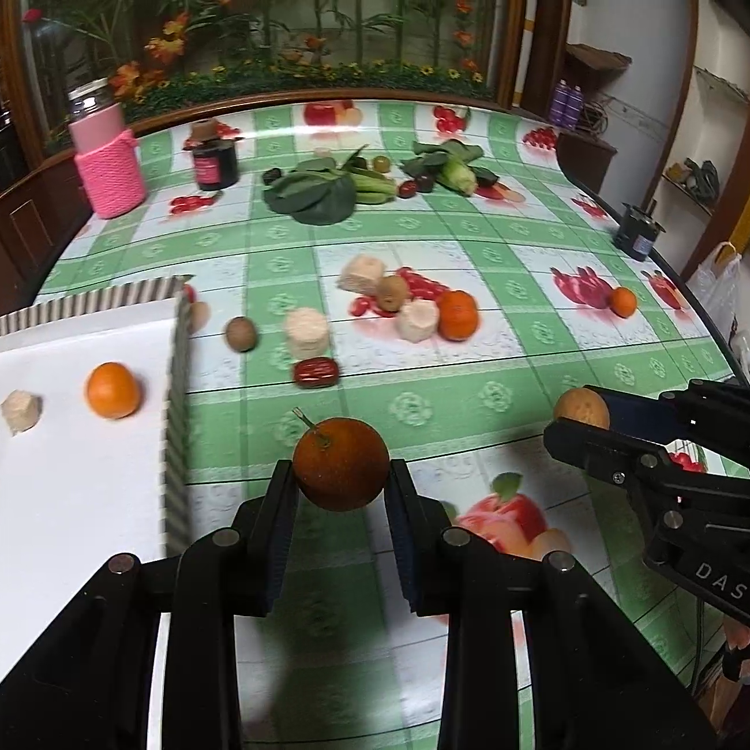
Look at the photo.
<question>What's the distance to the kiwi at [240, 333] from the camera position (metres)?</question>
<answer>0.213 m.</answer>
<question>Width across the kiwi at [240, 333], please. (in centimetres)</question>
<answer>2.2 cm.</answer>
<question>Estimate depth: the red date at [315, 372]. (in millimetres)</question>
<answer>199 mm.</answer>
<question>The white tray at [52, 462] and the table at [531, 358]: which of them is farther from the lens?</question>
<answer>The table.</answer>
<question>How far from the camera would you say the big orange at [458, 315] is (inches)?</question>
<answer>8.4 in.</answer>
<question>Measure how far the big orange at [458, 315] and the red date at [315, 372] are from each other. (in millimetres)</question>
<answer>97 mm.</answer>
